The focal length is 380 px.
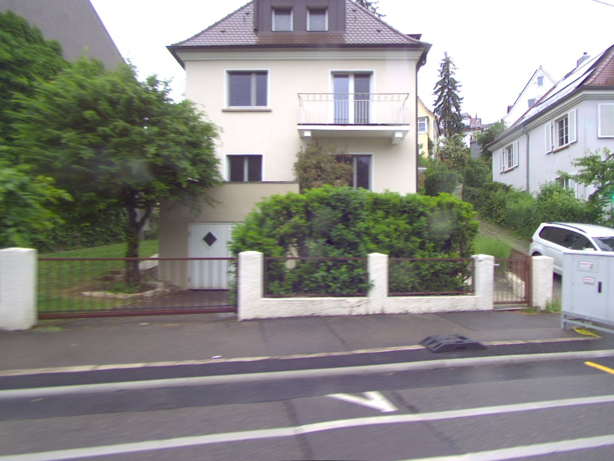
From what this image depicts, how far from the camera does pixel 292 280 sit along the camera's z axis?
7.28m

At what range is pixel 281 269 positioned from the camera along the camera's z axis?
7166 mm

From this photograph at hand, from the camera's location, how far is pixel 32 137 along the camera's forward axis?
899 cm

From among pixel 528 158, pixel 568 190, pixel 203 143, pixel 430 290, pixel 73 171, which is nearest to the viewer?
pixel 430 290

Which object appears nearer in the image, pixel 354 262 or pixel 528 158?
pixel 354 262

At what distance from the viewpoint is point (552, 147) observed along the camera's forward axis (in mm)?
19736

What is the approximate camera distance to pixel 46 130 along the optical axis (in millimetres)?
9167

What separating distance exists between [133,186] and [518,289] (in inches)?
371

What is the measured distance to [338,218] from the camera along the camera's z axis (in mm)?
7581

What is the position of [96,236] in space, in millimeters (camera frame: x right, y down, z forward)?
(-9459, 249, 17501)

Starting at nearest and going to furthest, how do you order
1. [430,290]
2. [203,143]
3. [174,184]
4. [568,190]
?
[430,290] < [174,184] < [203,143] < [568,190]

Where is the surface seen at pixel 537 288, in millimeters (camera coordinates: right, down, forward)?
(4926, 1183, 7845)

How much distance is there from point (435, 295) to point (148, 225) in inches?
672

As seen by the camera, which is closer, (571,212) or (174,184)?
(174,184)

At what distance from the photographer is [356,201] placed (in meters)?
7.55

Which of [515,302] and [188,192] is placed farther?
[188,192]

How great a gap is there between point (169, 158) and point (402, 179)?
27.0 feet

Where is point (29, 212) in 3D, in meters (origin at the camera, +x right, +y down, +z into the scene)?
(-4.78, -0.29, 6.76)

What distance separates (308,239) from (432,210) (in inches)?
109

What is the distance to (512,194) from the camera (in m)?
18.9

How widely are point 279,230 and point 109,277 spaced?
7.37m

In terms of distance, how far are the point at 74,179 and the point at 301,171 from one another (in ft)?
20.8

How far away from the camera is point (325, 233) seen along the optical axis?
24.9 feet
